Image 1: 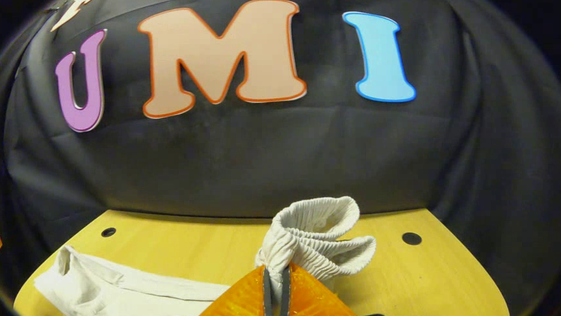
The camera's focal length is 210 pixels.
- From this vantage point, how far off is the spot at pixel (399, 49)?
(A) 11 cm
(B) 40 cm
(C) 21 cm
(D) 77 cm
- B
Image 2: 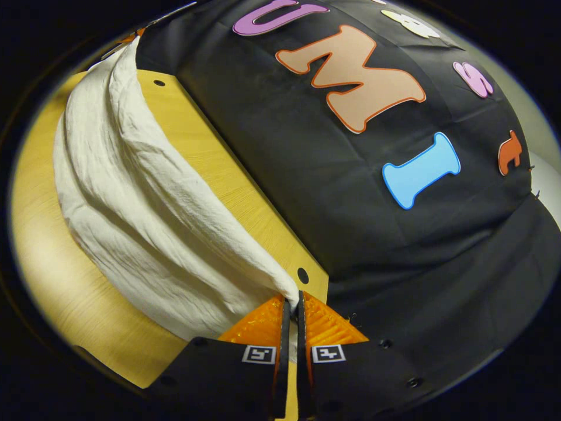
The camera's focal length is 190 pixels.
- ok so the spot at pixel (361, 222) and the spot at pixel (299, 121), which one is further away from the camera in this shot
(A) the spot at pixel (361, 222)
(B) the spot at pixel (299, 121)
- A
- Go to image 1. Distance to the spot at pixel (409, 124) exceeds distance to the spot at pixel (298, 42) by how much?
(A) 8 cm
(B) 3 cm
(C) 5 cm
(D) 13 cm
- A
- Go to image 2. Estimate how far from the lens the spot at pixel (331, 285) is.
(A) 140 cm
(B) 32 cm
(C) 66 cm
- C
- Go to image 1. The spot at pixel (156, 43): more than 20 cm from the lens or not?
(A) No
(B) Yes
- B
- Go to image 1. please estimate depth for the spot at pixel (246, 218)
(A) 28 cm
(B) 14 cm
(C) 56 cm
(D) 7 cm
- C
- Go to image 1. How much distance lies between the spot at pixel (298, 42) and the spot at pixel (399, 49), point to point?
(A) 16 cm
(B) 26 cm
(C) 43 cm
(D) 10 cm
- B
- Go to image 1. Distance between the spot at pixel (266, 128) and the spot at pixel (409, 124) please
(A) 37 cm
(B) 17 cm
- A
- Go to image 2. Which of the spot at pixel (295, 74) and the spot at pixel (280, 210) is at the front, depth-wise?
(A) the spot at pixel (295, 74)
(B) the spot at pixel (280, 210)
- A
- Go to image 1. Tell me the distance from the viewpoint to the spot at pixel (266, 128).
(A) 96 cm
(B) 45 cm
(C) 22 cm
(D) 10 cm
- B
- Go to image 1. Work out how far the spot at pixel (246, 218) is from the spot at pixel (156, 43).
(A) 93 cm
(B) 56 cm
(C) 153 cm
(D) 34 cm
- B
